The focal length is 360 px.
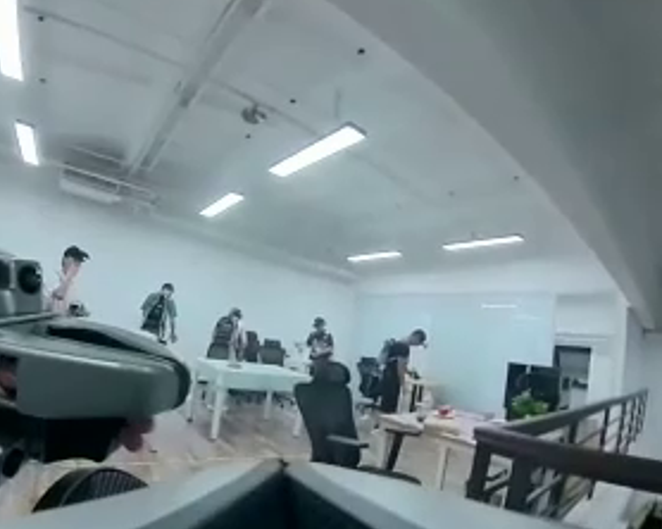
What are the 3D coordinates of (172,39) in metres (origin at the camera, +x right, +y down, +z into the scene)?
(-1.235, -1.856, 2.479)

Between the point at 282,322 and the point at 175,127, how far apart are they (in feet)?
11.413

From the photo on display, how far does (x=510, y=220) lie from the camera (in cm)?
534.1

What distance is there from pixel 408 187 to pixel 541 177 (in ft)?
10.583

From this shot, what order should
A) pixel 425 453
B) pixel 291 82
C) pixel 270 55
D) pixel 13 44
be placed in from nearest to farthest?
pixel 13 44, pixel 270 55, pixel 291 82, pixel 425 453

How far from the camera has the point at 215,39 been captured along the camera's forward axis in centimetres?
244.7

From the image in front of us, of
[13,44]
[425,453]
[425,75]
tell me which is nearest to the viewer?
[425,75]

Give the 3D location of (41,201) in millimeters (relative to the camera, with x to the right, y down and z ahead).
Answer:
(-4240, -996, 4273)

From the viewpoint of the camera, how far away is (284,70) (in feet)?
10.038

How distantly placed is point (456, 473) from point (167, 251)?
485.4cm

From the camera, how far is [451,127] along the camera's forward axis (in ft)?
12.134

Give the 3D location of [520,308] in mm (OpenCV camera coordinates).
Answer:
(2872, 639, 5166)

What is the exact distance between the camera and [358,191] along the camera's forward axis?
549.4 centimetres

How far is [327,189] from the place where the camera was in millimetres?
5524

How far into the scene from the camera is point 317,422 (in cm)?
193.6

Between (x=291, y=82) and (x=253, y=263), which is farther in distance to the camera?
(x=253, y=263)

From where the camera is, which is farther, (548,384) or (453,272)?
(453,272)

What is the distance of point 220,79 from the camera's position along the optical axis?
10.410 ft

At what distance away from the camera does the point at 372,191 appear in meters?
5.455

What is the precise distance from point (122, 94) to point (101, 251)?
2.470 metres

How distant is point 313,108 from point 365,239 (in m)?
3.031

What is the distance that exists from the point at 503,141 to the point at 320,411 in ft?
5.456

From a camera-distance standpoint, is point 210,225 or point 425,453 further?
point 210,225
